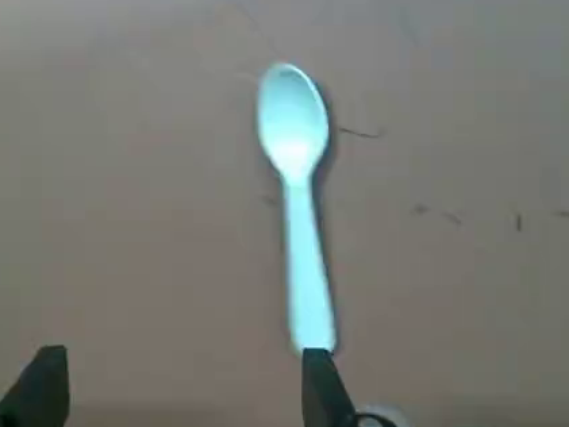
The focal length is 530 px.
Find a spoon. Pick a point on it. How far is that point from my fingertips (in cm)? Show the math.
Where the fingertips would meet: at (188, 362), depth: about 15.6 cm
Spoon: at (298, 204), depth: about 27.1 cm
Forward = object depth - fingertip depth = 27.1 - 15.6 = 11.5 cm
Right of the fingertips: about 5.0 cm
Down from the fingertips: about -4.2 cm
Total distance = sqrt(forward^2 + right^2 + down^2) = sqrt(11.5^2 + 5.0^2 + (-4.2)^2) = 13.2 cm
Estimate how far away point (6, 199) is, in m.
0.356
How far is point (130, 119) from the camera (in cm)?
30.2
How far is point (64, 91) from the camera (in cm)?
31.5
